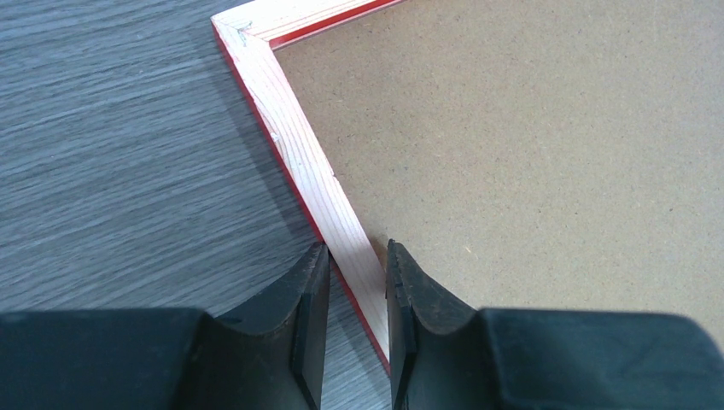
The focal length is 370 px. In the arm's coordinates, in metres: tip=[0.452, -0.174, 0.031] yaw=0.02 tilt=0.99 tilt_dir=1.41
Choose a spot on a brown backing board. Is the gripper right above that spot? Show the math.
Brown backing board: at (516, 119)
Where the gripper would land: (355, 251)
Error right in the picture ~ 0.078 m
Error up in the picture ~ 0.062 m
Picture right, in the arm's axes = (cos(yaw), sin(yaw)) = (cos(0.02), sin(0.02)) = (1.000, 0.020)
Picture up, in the arm's axes = (-sin(yaw), cos(yaw)) = (-0.020, 1.000)
Move = error right * picture right + error up * picture up = 0.078 * (1.000, 0.020) + 0.062 * (-0.020, 1.000) = (0.077, 0.064) m
New position = tip + move = (0.452, -0.174) + (0.077, 0.064) = (0.529, -0.110) m
Length of the move = sqrt(0.077**2 + 0.064**2) = 0.100 m
Lined up (within 0.02 m)? 0.100 >= 0.02, so no
